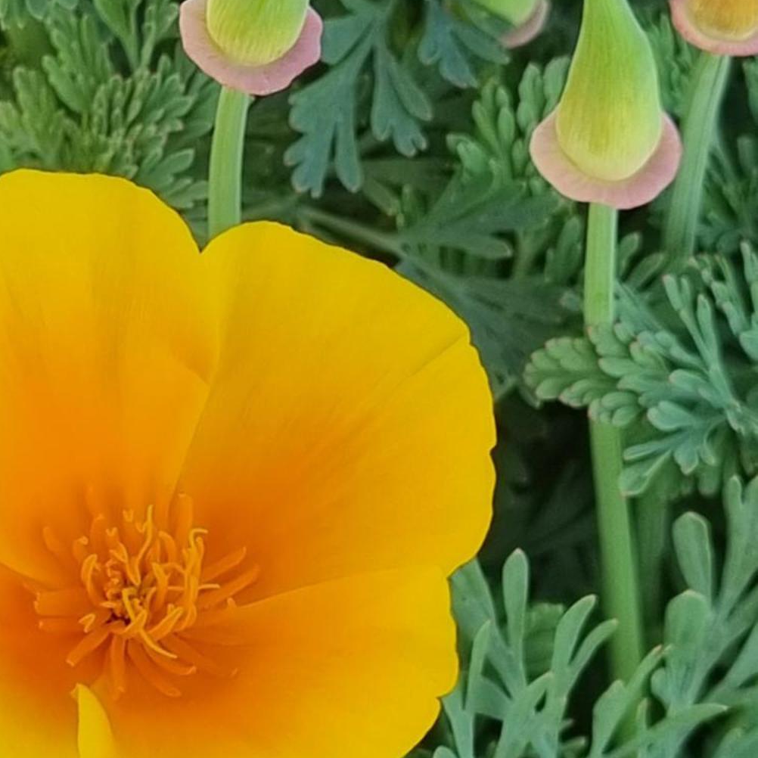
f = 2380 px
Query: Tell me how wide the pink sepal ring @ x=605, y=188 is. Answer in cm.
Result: 1.2 cm
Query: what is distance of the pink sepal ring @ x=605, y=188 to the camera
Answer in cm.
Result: 20.2 cm
